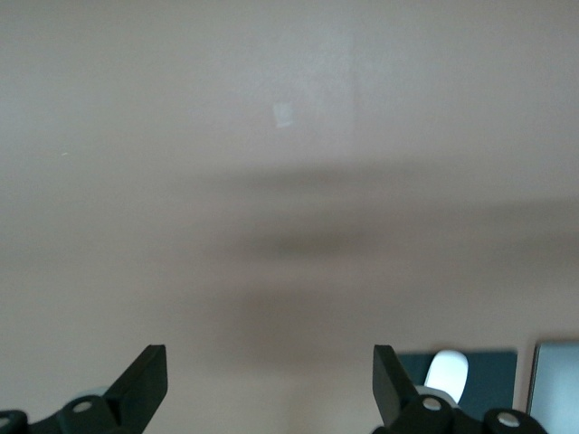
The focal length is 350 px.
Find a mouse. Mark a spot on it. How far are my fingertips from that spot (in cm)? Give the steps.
Where the fingertips would meet: at (270, 353), depth ≈ 16.4 cm
Mouse: at (446, 369), depth ≈ 54.8 cm
Ahead = object depth − fingertip depth = 54.8 − 16.4 = 38.4 cm
Right of the fingertips ≈ 25.3 cm
Down from the fingertips ≈ 17.2 cm
Distance = √(ahead² + right² + down²) = √(38.4² + 25.3² + 17.2²) = 49.1 cm
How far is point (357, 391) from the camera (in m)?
0.59
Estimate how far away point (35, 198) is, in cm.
53.1
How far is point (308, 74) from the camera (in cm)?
45.2
